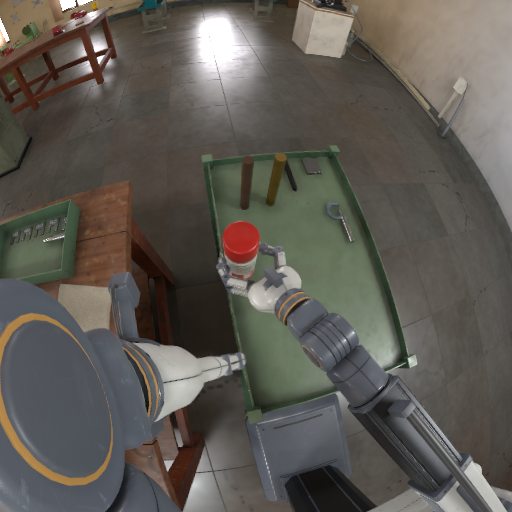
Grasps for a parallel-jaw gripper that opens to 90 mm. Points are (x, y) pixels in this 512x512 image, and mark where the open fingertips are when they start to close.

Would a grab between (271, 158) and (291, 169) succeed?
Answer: Yes

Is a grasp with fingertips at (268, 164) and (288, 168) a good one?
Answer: Yes

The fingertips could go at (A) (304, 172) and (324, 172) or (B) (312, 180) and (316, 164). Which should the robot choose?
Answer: A

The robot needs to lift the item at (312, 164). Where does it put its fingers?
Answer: [[301, 170], [320, 163]]

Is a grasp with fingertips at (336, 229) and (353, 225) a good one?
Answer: Yes

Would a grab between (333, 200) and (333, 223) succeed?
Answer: Yes

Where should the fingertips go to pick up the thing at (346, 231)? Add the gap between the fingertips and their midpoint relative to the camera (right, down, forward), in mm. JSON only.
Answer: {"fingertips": [[330, 223], [348, 221]], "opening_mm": 55, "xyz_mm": [230, -92, 650]}

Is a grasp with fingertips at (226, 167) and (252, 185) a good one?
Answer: No

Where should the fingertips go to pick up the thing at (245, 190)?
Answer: [[237, 168], [258, 170]]

